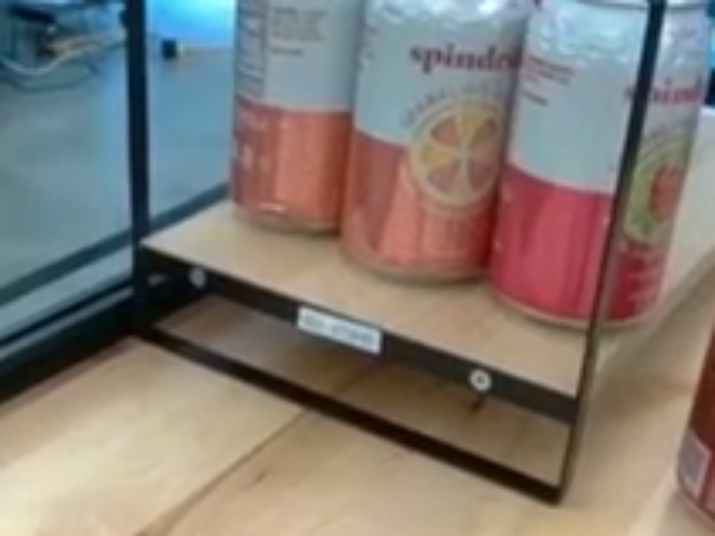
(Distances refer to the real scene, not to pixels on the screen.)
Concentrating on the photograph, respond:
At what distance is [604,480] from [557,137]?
12.4 centimetres

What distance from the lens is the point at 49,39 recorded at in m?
3.56

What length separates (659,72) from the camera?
36.0 centimetres

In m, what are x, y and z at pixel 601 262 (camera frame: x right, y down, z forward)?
(0.077, -0.001, 0.363)

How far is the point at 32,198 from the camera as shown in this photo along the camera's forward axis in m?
2.64

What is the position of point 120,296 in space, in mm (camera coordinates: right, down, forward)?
(-104, 13, 470)

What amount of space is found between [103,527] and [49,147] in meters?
2.77

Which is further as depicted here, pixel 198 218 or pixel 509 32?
pixel 198 218

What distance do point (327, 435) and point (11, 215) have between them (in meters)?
2.29

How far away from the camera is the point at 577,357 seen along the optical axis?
15.38 inches

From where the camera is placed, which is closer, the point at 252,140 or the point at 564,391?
the point at 564,391

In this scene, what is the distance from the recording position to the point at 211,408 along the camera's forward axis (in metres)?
0.42

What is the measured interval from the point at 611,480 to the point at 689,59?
148 millimetres

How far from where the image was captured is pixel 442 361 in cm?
39.6

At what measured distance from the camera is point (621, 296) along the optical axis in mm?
400

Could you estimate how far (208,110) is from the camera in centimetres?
313.9

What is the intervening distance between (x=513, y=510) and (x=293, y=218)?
153 millimetres

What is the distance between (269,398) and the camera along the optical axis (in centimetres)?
43.1

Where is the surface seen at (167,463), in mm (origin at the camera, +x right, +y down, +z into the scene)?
(-68, 69, 382)
